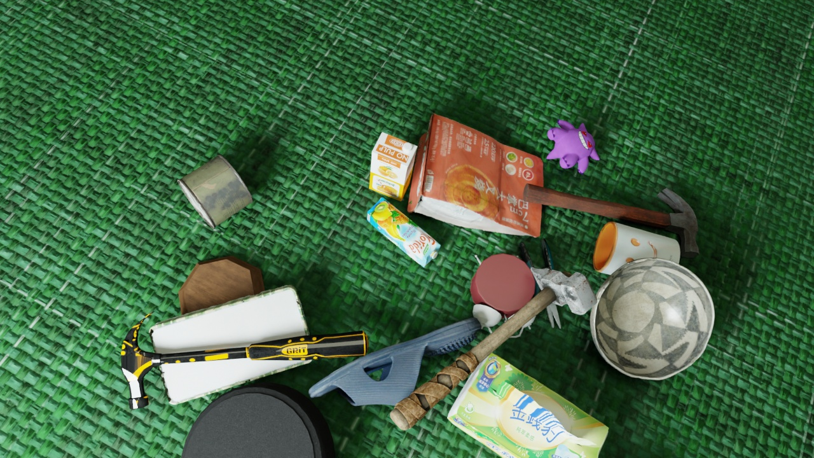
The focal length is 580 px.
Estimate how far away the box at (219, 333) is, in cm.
81.4
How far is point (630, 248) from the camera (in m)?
0.88
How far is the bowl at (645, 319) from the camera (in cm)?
87.5
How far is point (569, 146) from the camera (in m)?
0.98
